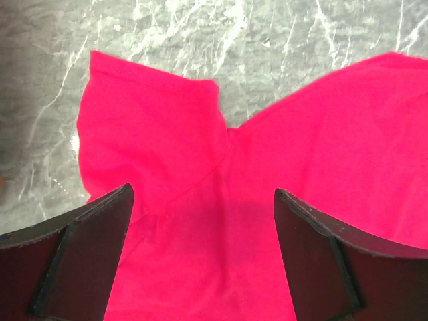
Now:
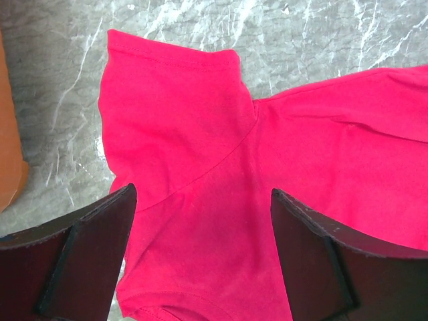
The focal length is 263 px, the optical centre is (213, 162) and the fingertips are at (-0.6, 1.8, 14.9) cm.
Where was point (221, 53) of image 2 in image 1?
[201, 82]
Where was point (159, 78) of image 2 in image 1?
[140, 101]
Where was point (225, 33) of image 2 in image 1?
[208, 61]
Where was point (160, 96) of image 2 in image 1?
[140, 118]
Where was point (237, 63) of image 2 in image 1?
[215, 92]
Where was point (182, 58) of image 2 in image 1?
[163, 83]
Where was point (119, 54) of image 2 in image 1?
[101, 74]
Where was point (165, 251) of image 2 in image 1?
[136, 269]
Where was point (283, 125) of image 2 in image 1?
[255, 151]
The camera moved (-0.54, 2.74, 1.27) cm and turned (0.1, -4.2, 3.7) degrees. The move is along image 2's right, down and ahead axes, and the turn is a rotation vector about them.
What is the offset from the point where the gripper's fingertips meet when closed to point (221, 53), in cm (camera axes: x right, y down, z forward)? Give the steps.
Same point in image 1: (201, 82)
Lens distortion: small
Without the rotation = (201, 82) rotated by (-0.1, 4.2, -3.7) degrees = (215, 83)
Shift in y = 83 - 53 = 30 px
Pixels from centre = 83 - 162 = -79 px
Depth = (focal length * move down - pixels from centre * move ahead) / shift = (263 * 2.74 - (-79) * 1.27) / 30 = (720.62 - (-100.33)) / 30 = 820.95 / 30 = 27.4 cm
Right of the camera: about 0.9 cm
Down from the camera: about -11.5 cm
From the fingertips = (right, down, depth) - fingertips = (0.9, -11.5, 27.4) - (-0.6, 1.8, 14.9) = (1.5, -13.3, 12.5) cm
Between the fingers? no
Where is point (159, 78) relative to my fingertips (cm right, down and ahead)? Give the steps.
Same point in image 1: (140, 101)
Lens distortion: small
Without the rotation = (140, 101) rotated by (-0.1, 4.2, -3.7) degrees = (157, 107)
Shift in y = 107 - 78 = 29 px
Pixels from centre = 107 - 162 = -55 px
Depth = (focal length * move down - pixels from centre * move ahead) / shift = (263 * 2.74 - (-55) * 1.27) / 29 = (720.62 - (-69.85)) / 29 = 790.47 / 29 = 27.3 cm
Right of the camera = (x - centre x) * depth / focal length = (159 - 213) * 27.3 / 263 = -5.6 cm
Down from the camera = (y - centre y) * depth / focal length = (78 - 162) * 27.3 / 263 = -8.7 cm
From the fingertips = (right, down, depth) - fingertips = (-5.6, -8.7, 27.3) - (-0.6, 1.8, 14.9) = (-5.0, -10.5, 12.4) cm
Between the fingers? no
